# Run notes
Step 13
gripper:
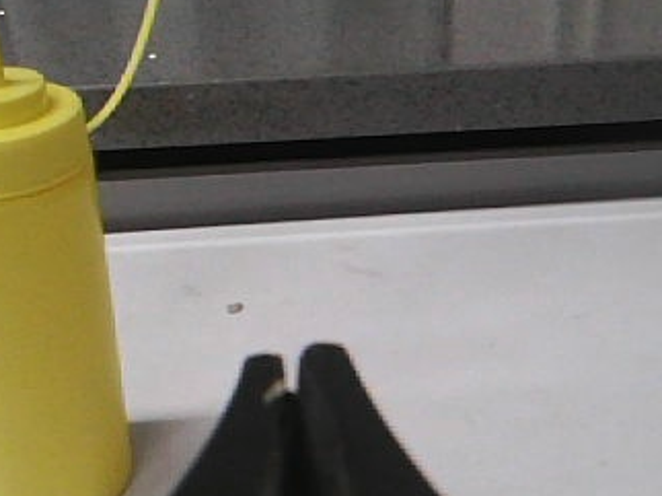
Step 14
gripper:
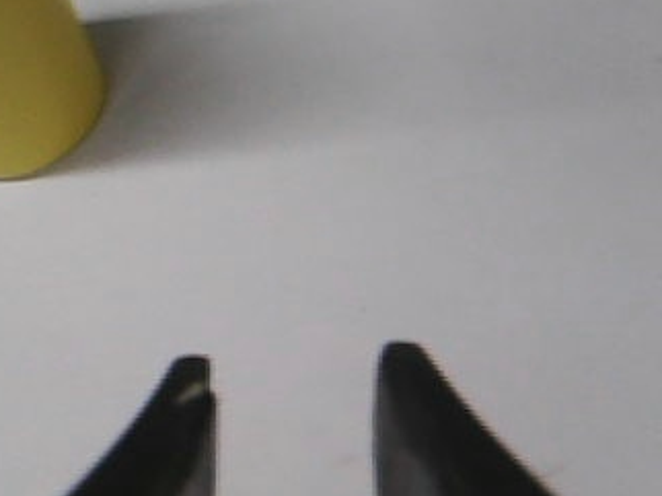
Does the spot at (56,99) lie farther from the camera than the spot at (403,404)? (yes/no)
Yes
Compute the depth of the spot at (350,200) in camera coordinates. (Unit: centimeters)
32.9
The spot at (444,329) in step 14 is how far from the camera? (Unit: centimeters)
30.8
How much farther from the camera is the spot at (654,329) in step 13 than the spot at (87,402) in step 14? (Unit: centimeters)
21.3
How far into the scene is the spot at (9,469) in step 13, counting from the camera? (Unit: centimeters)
38.6
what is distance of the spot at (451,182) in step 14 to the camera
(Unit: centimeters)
33.1
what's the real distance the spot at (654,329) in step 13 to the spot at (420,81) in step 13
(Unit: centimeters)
18.3
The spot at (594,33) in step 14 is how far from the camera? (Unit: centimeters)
35.6
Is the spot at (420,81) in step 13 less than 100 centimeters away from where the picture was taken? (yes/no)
Yes
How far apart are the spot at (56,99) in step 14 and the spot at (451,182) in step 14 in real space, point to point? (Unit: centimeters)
12.9
